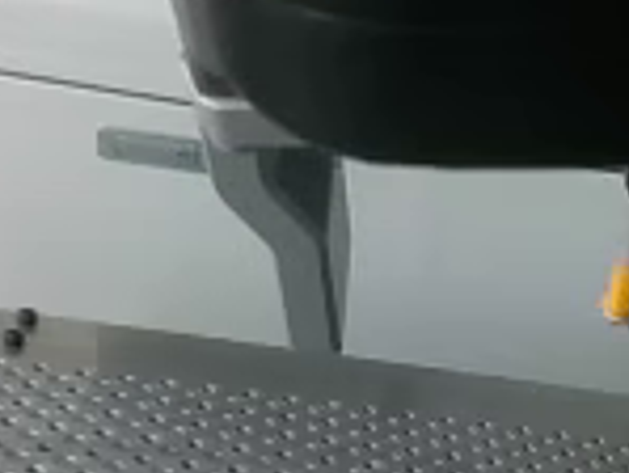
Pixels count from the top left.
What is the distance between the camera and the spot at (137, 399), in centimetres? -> About 62 cm.
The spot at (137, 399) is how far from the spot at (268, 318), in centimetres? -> About 56 cm.
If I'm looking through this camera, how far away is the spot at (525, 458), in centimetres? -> About 62 cm.
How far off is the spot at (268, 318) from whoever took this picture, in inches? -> About 46 in.
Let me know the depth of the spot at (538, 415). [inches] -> About 26 in.
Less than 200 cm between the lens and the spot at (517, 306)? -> Yep.
